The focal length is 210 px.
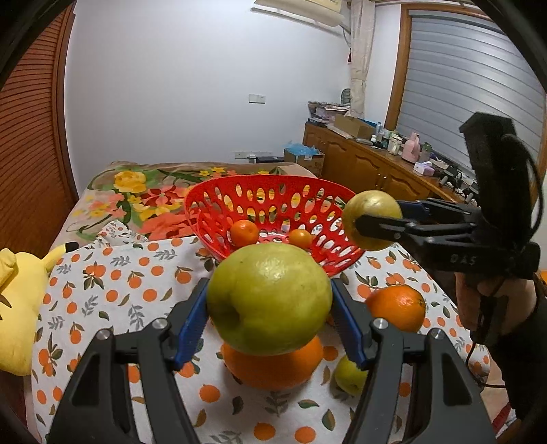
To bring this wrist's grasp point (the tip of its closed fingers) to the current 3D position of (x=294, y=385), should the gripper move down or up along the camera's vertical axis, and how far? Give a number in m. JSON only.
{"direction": "down", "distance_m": 0.103}

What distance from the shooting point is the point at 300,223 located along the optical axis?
0.363 metres

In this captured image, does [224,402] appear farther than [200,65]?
No

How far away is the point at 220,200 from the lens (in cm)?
32.0

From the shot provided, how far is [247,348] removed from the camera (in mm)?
80

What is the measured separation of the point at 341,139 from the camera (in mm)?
1668

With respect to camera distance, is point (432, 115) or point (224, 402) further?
point (432, 115)

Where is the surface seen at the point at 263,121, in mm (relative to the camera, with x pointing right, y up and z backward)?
(-88, 1082, -1963)

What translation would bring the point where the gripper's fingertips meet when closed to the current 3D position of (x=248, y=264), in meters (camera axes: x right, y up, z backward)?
(-0.010, 0.019, 0.044)

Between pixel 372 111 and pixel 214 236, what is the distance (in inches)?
83.64

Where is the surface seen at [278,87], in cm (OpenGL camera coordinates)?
(6.5, 140.2, -177.2)

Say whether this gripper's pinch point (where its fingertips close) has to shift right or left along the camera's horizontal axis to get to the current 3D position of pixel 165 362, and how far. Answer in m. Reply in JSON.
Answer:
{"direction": "left", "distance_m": 0.036}

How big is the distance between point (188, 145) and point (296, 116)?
117.2cm

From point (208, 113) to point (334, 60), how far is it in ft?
4.969

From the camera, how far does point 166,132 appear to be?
165.7 centimetres

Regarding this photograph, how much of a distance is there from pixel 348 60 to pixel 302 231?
8.044 feet

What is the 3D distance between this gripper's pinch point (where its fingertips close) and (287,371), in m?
0.081

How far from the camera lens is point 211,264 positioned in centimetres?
29.9

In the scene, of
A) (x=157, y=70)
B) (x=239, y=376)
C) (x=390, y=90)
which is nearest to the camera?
(x=239, y=376)

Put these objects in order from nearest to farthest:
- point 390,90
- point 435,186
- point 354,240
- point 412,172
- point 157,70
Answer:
point 354,240
point 435,186
point 412,172
point 157,70
point 390,90

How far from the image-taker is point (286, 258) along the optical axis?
8.9 cm

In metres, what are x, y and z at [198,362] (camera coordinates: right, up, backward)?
(-0.077, -0.144, -0.179)

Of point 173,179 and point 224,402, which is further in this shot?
point 173,179

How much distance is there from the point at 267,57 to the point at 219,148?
42.07 inches

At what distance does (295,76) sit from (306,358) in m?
2.304

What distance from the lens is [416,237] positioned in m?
0.118

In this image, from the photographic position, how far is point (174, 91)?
1.448 m
